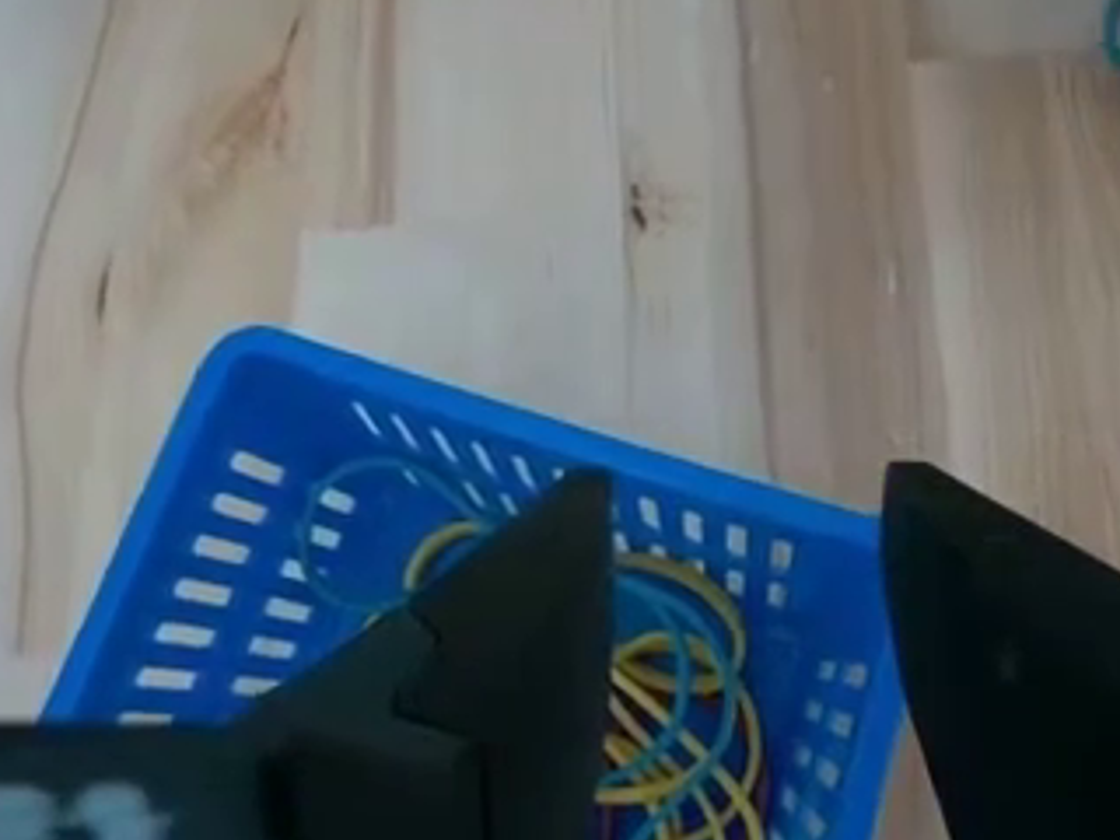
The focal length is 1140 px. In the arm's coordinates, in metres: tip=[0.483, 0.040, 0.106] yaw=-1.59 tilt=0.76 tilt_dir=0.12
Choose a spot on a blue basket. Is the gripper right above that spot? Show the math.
Blue basket: at (208, 624)
Where the gripper would land: (787, 636)
Gap right in the picture ≈ -0.093 m
Gap up in the picture ≈ 0.000 m
Picture right, in the arm's axes = (cos(yaw), sin(yaw)) = (cos(-1.59), sin(-1.59)) = (-0.019, -1.000)
Picture up, in the arm's axes = (-sin(yaw), cos(yaw)) = (1.000, -0.019)
Move = gap right * picture right + gap up * picture up = -0.093 * (-0.019, -1.000) + 0.000 * (1.000, -0.019) = (0.002, 0.093) m
Target = tip + move = (0.483, 0.040) + (0.002, 0.093) = (0.485, 0.133) m
Distance to move = sqrt(0.002^2 + 0.093^2) = 0.093 m
Lined up (within 0.02 m)? 0.093 >= 0.02, so no
